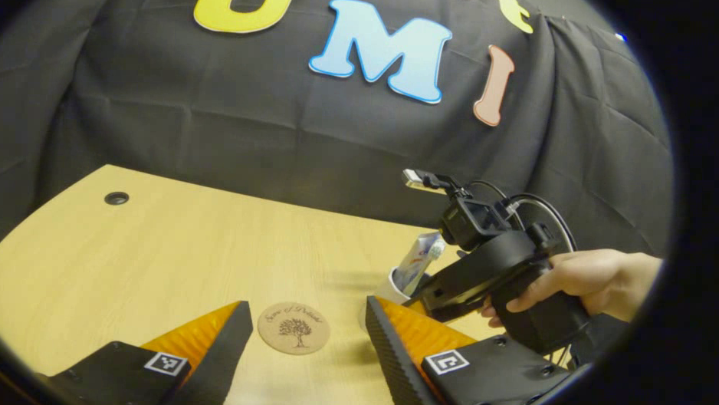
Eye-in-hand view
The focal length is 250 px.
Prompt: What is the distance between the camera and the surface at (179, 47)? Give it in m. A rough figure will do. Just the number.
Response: 0.44

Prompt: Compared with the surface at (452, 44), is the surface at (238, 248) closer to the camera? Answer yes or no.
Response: yes

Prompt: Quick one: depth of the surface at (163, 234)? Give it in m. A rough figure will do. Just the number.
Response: 0.34

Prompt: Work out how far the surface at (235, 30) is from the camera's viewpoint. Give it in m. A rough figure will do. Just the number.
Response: 0.48

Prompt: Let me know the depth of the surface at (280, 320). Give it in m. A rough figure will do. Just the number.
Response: 0.30

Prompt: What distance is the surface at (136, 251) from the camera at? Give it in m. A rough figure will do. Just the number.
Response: 0.27

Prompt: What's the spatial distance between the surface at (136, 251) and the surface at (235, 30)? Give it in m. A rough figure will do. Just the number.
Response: 0.71

